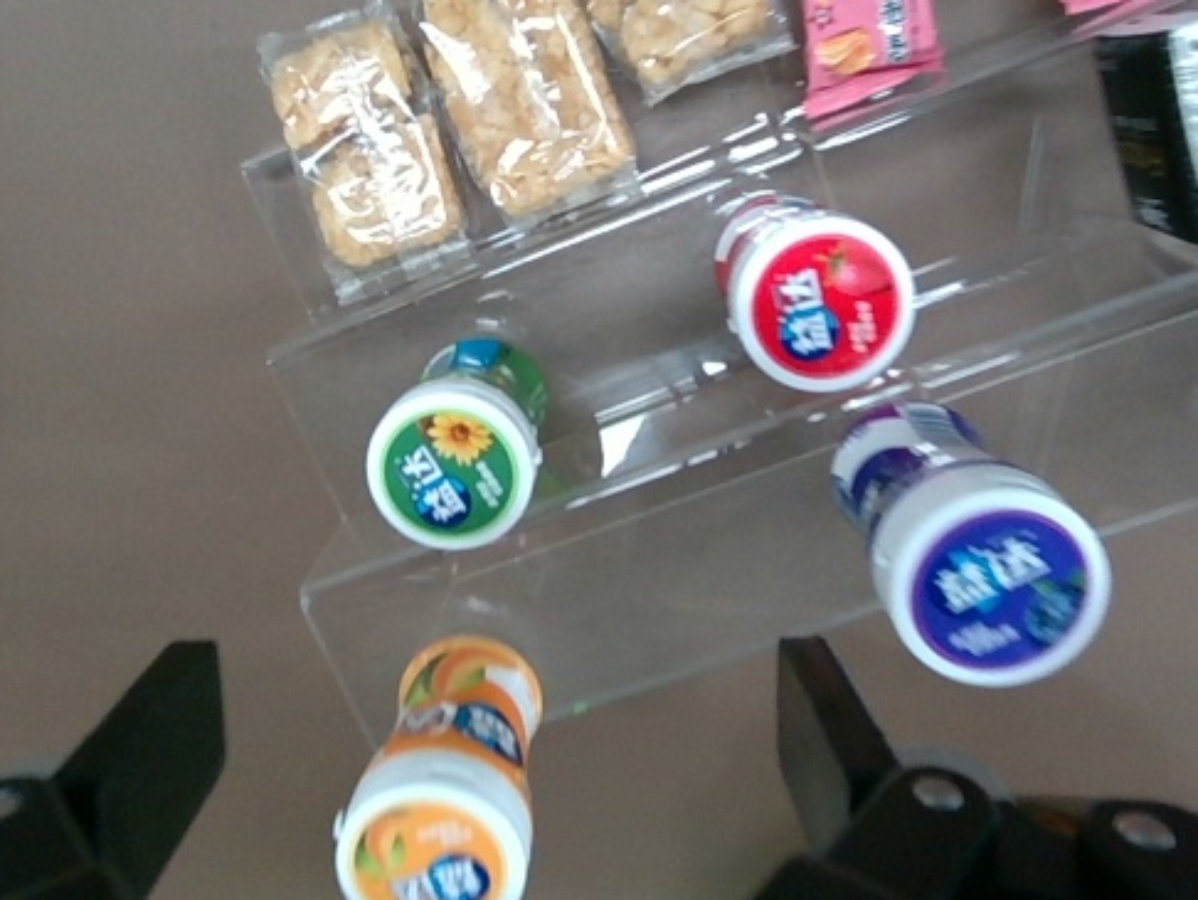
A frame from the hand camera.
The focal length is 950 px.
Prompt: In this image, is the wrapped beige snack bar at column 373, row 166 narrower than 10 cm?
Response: Yes.

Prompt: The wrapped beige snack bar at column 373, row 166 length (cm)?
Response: 10.6

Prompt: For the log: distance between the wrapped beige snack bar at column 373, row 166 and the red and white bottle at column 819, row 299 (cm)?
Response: 20.6

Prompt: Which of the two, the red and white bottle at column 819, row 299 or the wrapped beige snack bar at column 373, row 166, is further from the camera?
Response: wrapped beige snack bar

